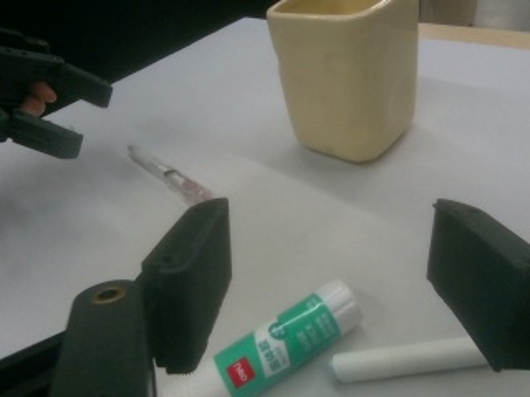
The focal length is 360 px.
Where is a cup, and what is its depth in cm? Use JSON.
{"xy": [345, 75], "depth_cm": 22.6}
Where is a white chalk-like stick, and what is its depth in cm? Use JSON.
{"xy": [406, 358], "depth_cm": 16.1}
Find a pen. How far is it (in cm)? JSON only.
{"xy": [171, 176], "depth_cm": 31.1}
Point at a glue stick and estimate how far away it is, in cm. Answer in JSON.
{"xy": [284, 343], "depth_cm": 16.3}
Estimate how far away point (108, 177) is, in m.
0.331
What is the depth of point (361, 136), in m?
0.256
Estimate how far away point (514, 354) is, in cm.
7.1
